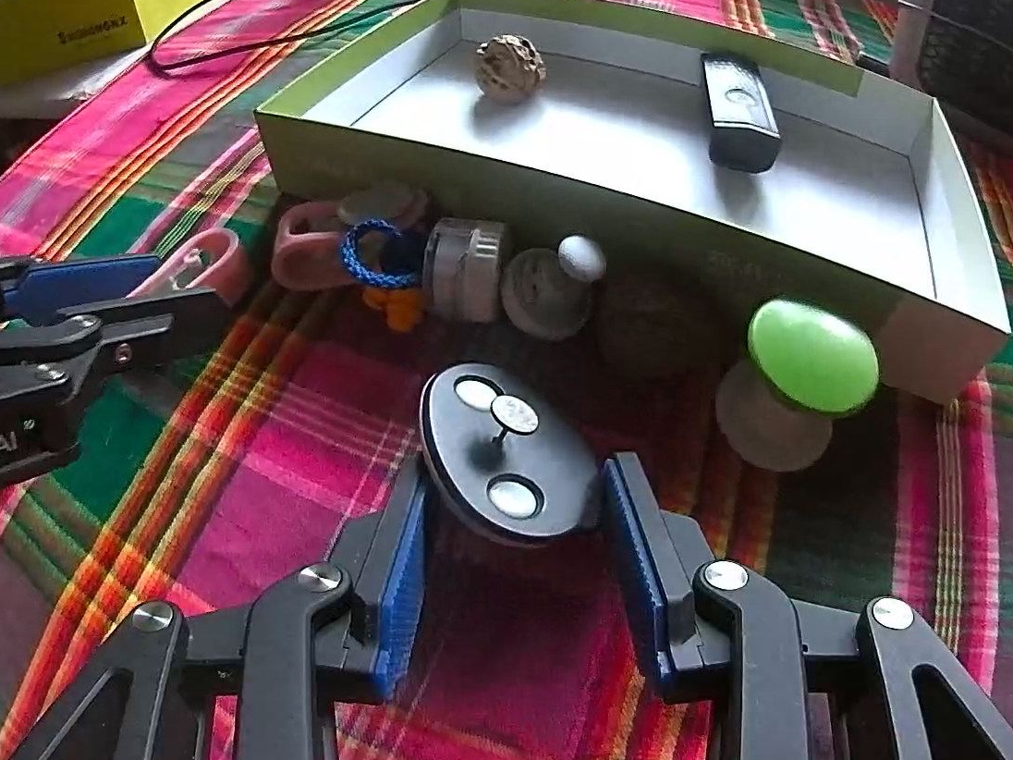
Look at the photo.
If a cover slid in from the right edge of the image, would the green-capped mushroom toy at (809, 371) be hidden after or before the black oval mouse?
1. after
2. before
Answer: 2
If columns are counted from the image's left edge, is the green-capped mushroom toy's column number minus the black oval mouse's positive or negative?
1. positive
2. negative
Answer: 1
